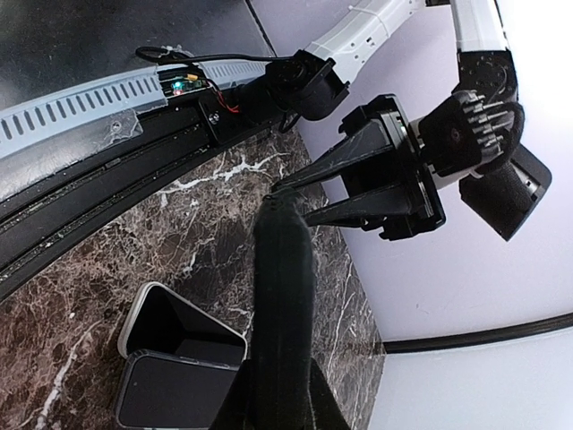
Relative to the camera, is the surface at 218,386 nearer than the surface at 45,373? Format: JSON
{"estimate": false}
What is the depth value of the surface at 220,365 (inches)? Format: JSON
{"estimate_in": 10.7}
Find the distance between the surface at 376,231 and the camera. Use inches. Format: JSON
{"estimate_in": 27.0}
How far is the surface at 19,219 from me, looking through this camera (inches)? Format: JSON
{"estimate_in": 6.7}
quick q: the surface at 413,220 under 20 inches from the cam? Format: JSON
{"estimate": true}
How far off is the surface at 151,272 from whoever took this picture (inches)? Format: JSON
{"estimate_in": 10.5}
